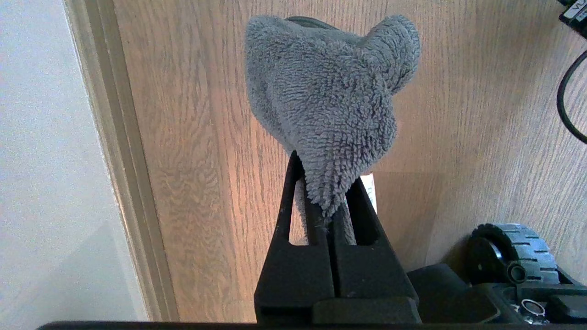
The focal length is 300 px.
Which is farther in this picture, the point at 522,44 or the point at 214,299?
the point at 214,299

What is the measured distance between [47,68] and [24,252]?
0.207m

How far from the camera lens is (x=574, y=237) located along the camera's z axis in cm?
53.6

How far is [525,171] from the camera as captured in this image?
0.488 m

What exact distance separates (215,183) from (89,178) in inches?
6.99

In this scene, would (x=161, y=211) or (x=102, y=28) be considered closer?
(x=102, y=28)

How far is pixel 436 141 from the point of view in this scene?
47.2cm

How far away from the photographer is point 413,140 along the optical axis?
1.546 feet

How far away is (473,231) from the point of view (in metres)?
0.529

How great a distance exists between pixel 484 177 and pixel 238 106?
419 millimetres

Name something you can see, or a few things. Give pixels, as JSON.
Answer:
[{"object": "cloth", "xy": [328, 102]}]

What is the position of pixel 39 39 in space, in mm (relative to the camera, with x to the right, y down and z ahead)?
(-276, -141, 320)

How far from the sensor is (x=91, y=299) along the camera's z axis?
16.43 inches

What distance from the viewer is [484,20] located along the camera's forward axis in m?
0.405

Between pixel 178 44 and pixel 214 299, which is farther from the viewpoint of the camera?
pixel 214 299

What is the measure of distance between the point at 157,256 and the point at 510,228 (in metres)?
0.603

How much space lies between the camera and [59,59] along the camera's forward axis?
1.125 feet

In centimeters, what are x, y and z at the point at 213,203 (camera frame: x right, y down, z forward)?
(-14.0, 6.0, 51.6)
